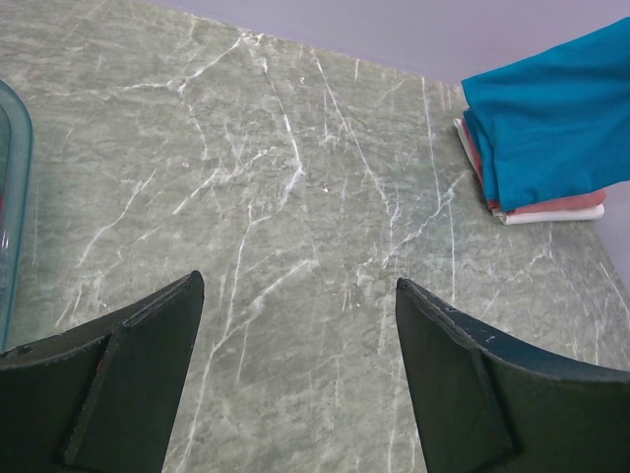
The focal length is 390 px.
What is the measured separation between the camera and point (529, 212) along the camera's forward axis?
637 millimetres

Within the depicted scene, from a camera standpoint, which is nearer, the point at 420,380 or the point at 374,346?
the point at 420,380

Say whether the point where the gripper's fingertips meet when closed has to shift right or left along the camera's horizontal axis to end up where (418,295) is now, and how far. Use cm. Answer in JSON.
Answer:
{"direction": "right", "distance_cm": 3.9}

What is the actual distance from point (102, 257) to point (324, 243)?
239mm

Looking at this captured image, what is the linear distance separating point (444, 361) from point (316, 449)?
31.6 centimetres

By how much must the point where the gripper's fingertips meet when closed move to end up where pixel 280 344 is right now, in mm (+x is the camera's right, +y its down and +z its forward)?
(-28, 89, 243)

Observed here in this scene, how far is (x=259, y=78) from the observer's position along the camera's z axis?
0.556m

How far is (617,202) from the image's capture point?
754mm

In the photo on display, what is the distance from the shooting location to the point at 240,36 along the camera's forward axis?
1.903ft

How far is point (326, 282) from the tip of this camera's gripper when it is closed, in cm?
30.2

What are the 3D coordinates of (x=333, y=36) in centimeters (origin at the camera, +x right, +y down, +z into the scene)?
(3.3, -33.9, 64.4)

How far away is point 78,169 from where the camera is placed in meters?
0.387

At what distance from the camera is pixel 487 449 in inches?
2.90

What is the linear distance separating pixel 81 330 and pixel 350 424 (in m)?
0.351

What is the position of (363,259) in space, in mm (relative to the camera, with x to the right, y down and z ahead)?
(63, 26, 486)

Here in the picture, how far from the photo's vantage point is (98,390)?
0.260ft

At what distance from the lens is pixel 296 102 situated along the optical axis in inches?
22.26

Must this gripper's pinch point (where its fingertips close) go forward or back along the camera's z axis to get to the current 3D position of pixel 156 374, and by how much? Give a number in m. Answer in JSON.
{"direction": "back", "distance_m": 0.043}

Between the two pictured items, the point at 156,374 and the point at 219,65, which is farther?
the point at 219,65

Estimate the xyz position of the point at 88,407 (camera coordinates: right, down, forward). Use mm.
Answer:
(-45, 33, 76)

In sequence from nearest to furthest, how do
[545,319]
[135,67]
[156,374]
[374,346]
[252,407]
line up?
[156,374]
[252,407]
[374,346]
[135,67]
[545,319]

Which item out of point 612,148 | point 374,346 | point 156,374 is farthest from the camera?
point 612,148

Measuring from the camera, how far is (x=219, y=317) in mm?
380

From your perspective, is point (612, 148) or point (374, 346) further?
point (612, 148)

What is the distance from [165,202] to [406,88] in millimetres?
500

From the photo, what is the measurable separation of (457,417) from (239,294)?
329 millimetres

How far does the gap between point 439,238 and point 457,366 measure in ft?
1.631
